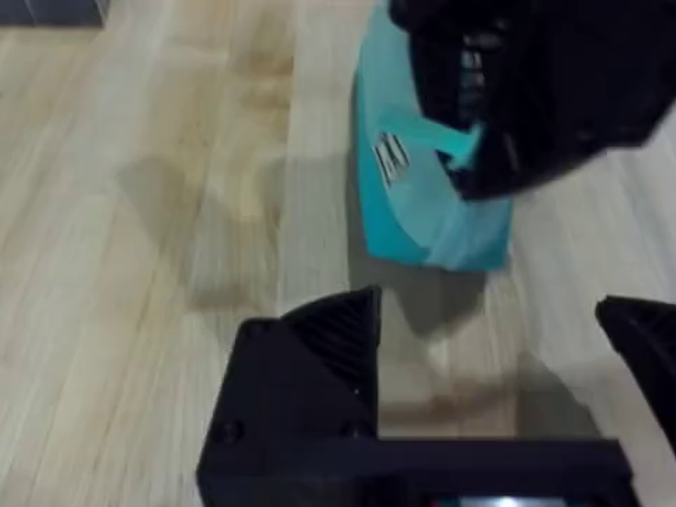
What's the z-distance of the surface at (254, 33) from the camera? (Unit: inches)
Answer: 15 inches
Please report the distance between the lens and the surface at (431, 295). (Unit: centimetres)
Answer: 28 centimetres
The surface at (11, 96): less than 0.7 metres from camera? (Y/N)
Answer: Y
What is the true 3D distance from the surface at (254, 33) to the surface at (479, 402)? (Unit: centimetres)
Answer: 31 centimetres
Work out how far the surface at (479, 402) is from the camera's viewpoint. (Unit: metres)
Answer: 0.25 metres
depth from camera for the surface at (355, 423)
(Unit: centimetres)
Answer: 11 centimetres
